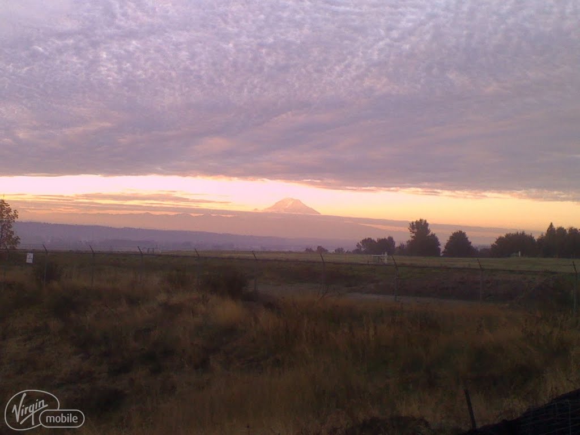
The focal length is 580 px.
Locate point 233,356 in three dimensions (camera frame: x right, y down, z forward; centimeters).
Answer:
(-155, 379, 1591)

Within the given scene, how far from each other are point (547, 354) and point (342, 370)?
429 cm

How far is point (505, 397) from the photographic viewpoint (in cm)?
977

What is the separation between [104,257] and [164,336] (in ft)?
141

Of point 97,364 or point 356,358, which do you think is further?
point 97,364

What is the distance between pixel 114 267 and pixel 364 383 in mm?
35558

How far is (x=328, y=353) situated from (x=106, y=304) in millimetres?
11375

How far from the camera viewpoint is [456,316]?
17.3m

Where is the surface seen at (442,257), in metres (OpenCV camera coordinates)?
(18.00, 4.71, 68.81)

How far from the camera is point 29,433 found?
11.1 meters

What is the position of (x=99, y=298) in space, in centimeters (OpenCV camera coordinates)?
(-769, 326, 2355)

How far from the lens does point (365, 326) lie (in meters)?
15.7

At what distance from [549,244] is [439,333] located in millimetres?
62071

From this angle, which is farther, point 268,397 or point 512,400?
point 268,397

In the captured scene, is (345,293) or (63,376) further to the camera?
(345,293)

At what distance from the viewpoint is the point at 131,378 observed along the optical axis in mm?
15125

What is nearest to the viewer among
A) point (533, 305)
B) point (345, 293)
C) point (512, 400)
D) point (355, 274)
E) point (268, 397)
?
point (512, 400)

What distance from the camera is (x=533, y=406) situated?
274 inches

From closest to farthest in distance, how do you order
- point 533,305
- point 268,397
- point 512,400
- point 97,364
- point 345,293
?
point 512,400, point 268,397, point 97,364, point 533,305, point 345,293

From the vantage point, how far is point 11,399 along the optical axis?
13.2m

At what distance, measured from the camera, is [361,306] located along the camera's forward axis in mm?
19047

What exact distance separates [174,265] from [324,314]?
26.4 meters

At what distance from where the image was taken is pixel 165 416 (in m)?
11.2
